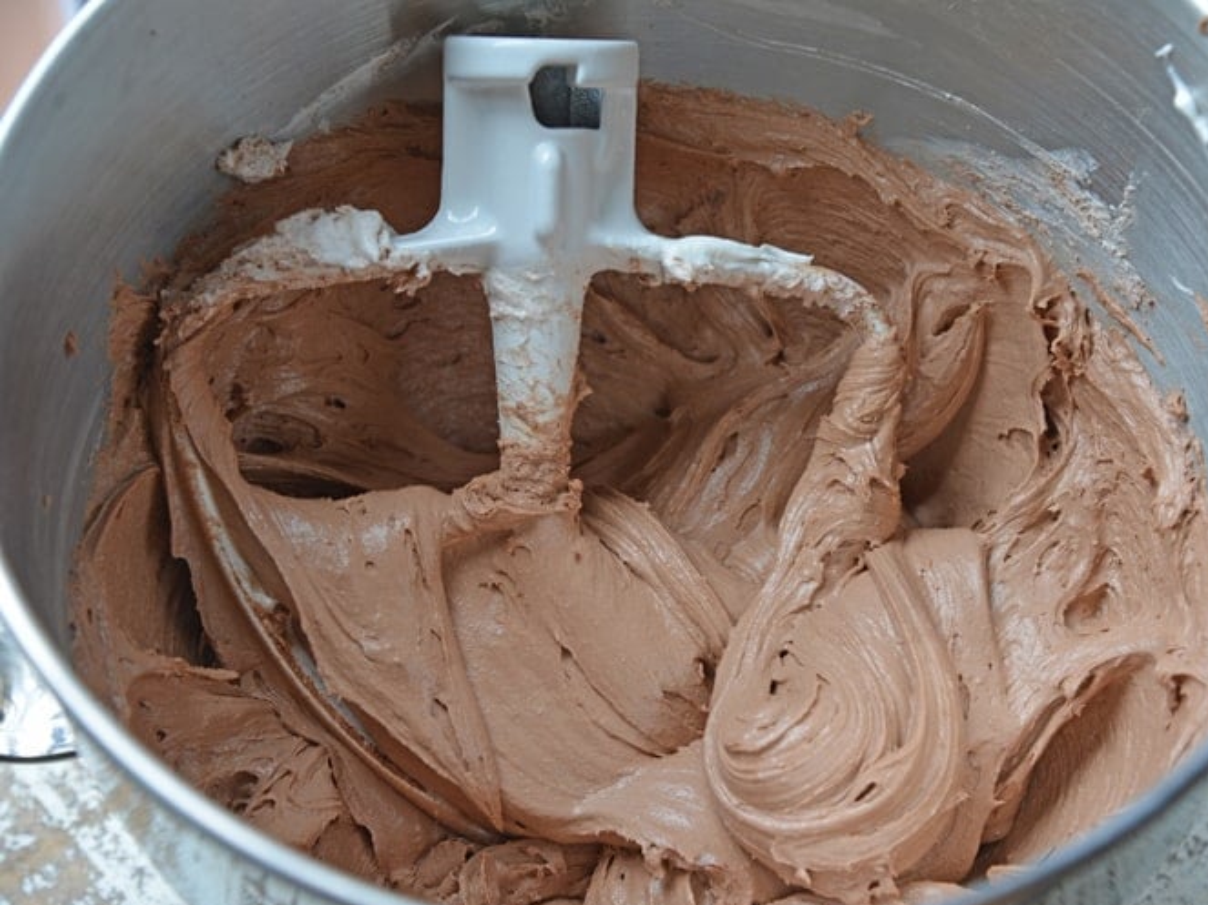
<question>Kindly provide the distance between the chocolate dip located at [693, 559] and the white mixer paddle located at [532, 228]. Measure in inches. No need to be exact. Tell me briefly.</question>
<answer>Roughly 3 inches in a straight line.</answer>
<question>Please tell me the depth of the chocolate dip as seen from the camera. Measure in inches. No need to be exact. Answer in a sentence.</question>
<answer>I'd say 15 inches.</answer>
